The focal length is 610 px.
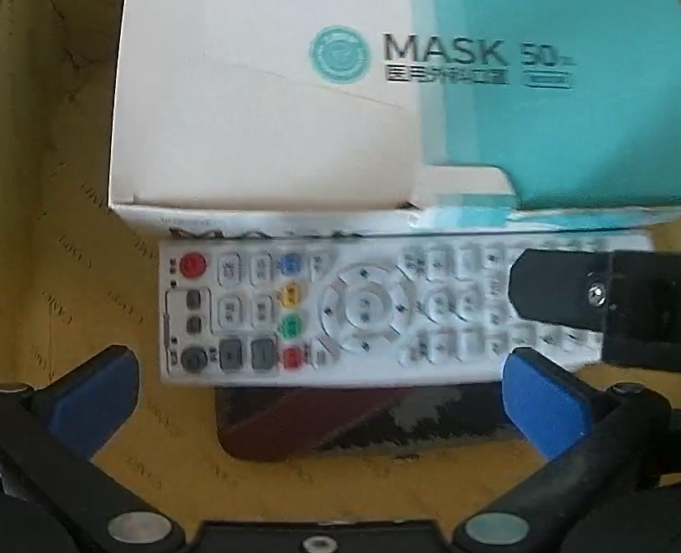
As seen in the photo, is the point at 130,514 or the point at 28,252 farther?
the point at 28,252

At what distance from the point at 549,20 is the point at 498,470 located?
191 millimetres

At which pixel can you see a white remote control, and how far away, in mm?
[303,310], 188 mm

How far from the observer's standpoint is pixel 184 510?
0.794ft

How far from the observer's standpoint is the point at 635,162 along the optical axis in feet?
0.590

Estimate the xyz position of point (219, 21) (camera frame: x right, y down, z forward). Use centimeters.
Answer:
(-3.5, -7.4, 16.4)

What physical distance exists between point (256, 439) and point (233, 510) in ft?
0.139

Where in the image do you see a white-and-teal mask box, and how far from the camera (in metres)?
(408, 73), 0.172 metres

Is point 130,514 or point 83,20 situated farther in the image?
point 83,20

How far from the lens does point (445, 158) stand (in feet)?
0.563

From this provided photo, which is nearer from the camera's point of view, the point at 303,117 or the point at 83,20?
the point at 303,117

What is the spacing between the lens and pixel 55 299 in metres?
0.241

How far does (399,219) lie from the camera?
175mm

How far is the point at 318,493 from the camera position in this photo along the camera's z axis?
0.824ft

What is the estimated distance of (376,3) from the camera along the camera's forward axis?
0.172 meters

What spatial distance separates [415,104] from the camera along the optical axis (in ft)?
0.562

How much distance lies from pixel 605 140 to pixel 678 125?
33 mm

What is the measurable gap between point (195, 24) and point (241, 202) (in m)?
0.055

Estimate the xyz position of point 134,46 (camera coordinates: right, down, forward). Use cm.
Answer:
(-5.9, -6.5, 15.9)
